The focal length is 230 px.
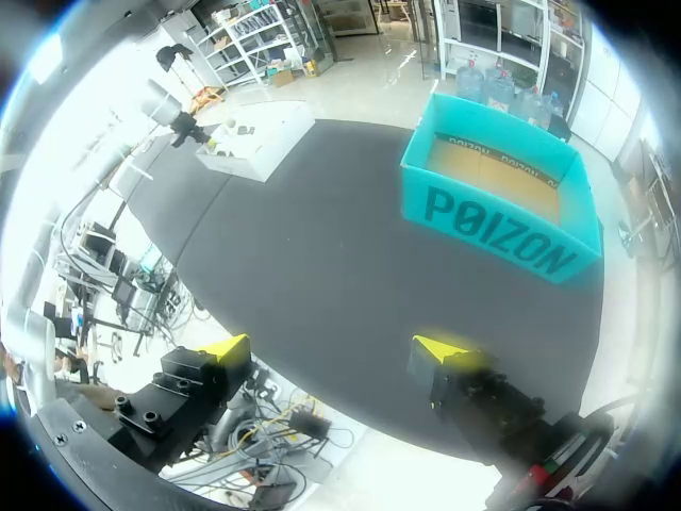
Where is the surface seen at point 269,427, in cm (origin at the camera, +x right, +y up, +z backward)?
(-32.8, -87.8, -88.9)

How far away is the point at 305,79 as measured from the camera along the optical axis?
8.347 feet

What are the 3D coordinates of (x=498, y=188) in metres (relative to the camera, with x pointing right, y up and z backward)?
(0.392, 0.164, -0.408)

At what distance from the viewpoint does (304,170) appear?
0.59 m

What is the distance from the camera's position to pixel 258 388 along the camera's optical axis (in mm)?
993

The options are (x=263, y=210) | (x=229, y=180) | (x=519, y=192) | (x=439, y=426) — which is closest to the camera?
(x=439, y=426)

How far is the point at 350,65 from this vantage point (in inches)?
95.42

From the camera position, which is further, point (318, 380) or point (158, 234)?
point (158, 234)

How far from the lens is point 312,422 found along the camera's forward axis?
88.8 cm

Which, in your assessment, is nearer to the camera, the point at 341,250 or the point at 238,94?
the point at 341,250

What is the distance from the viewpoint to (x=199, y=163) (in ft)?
2.71

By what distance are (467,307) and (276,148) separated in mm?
629

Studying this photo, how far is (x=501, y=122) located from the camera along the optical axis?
33.5 cm

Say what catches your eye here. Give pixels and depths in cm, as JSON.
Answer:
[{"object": "white shoebox", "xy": [254, 133], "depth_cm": 68.5}, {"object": "teal box", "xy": [499, 230], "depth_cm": 30.5}]

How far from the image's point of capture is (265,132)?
689 mm

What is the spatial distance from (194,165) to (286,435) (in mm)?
1390

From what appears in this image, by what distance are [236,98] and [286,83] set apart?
1102mm

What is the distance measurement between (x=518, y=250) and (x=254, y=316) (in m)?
0.56
